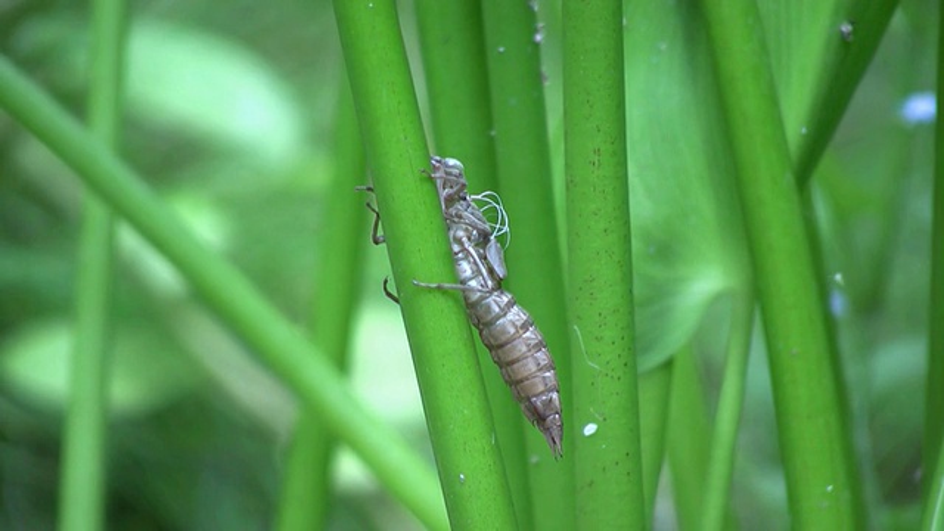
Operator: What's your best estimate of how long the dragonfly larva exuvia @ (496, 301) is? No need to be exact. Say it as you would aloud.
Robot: forty-three millimetres
